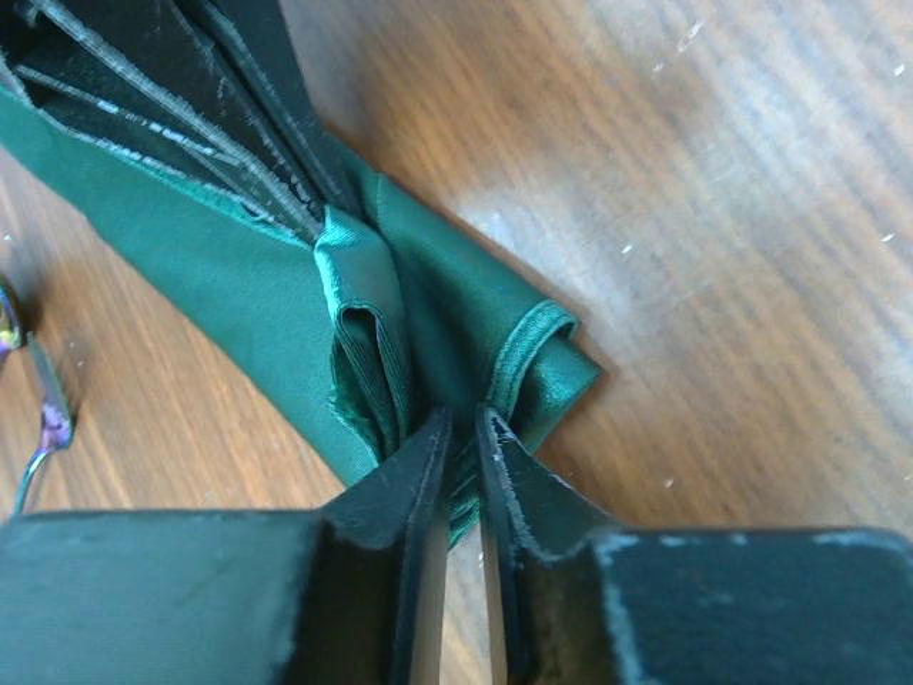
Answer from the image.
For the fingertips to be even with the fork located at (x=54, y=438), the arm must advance 50 mm.
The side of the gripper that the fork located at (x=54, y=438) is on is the left.
